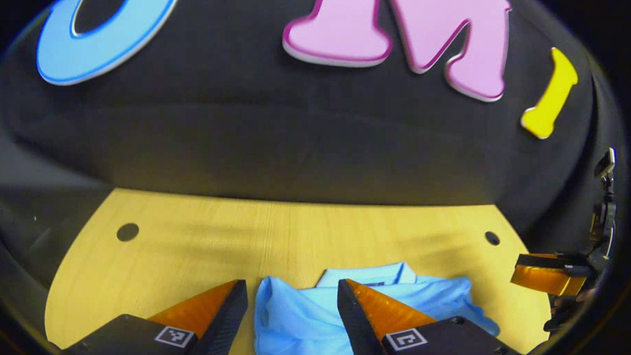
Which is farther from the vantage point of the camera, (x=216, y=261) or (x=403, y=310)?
(x=216, y=261)

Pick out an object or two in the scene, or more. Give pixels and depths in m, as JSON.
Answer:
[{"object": "light blue polo shirt", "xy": [304, 340], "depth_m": 0.217}, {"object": "wooden table", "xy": [179, 257], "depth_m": 0.300}, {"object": "collar", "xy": [370, 274], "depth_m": 0.325}]

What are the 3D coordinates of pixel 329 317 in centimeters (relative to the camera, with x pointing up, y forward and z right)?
(-22.4, 25.4, 2.5)

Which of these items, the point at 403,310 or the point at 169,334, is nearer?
the point at 169,334

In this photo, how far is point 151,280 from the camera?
0.246m

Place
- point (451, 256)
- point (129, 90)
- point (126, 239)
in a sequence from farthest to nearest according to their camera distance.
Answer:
1. point (451, 256)
2. point (126, 239)
3. point (129, 90)

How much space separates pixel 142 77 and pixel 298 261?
0.386 m

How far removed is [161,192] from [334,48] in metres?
0.433

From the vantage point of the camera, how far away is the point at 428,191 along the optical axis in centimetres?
43.0

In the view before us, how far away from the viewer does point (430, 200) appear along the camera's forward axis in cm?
46.3

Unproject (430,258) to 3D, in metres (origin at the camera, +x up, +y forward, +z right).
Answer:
(-0.179, 0.372, 0.234)

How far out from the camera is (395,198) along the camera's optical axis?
0.443 m

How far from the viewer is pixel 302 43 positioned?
7.55 inches

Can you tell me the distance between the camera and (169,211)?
14.81 inches

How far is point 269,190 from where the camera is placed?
0.393 m

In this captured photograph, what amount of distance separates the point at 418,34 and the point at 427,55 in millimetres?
32

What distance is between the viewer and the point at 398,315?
0.284ft

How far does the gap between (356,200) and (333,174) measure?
0.107m
